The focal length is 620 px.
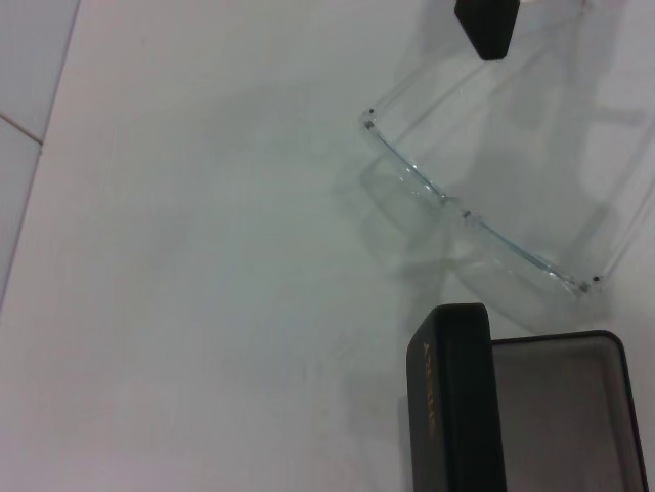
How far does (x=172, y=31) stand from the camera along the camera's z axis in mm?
488

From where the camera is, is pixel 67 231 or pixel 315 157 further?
pixel 67 231

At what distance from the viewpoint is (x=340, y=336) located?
1.093ft

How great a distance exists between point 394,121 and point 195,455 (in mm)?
221

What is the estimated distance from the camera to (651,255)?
11.33 inches

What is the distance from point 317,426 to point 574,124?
205 mm

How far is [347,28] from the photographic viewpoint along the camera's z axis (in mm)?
420

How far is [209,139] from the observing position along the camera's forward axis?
430 mm

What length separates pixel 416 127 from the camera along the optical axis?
0.365 meters

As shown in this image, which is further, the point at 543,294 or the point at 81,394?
the point at 81,394

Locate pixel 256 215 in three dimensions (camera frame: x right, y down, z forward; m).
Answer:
(-0.040, -0.021, 0.388)

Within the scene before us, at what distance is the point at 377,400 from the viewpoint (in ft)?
1.024

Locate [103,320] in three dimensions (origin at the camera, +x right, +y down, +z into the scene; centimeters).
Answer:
(-13.9, 4.6, 40.3)

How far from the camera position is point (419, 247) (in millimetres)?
336

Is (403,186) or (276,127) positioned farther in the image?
(276,127)

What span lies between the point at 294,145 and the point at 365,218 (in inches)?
3.08

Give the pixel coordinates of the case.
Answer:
[455, 409]

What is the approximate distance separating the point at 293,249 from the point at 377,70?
12.8 centimetres
